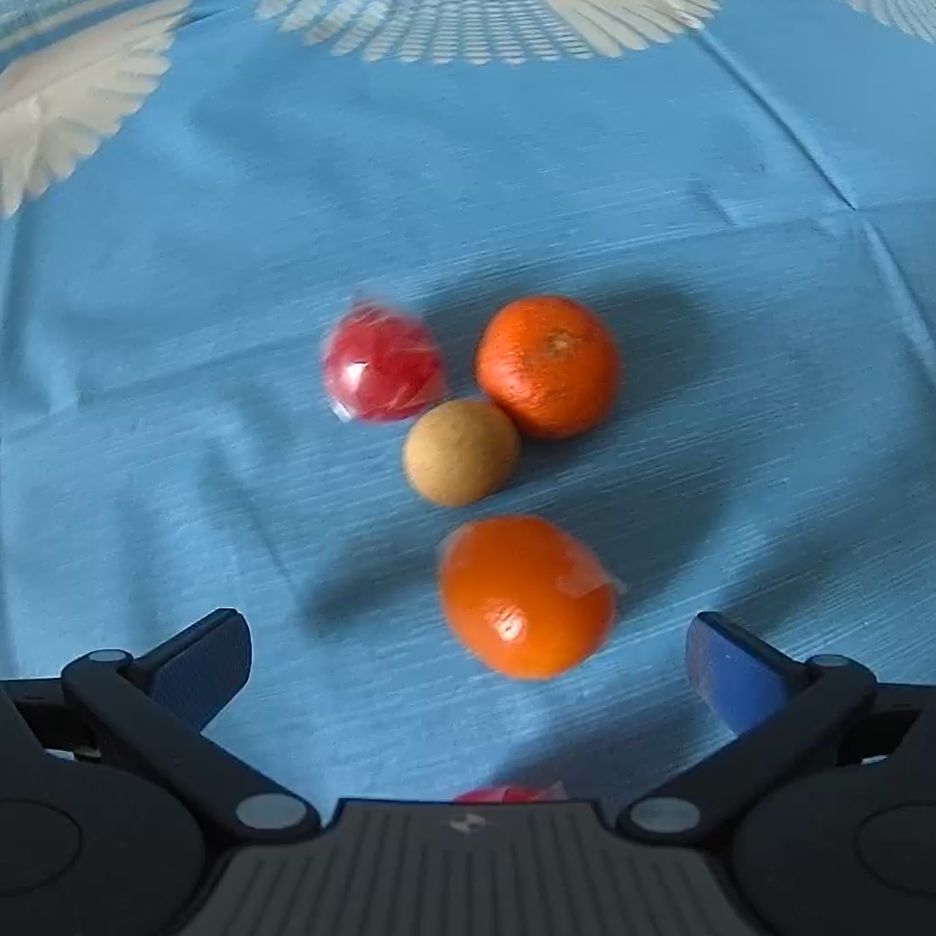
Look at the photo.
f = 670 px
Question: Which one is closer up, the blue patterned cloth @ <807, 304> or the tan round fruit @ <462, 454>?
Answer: The tan round fruit

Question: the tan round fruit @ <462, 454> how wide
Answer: Approximately 2.9 centimetres

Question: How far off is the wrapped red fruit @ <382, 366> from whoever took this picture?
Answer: Approximately 16.5 centimetres

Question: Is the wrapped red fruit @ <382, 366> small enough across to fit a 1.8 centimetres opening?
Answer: No

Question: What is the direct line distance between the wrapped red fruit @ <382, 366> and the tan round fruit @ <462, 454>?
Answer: Approximately 3.0 centimetres

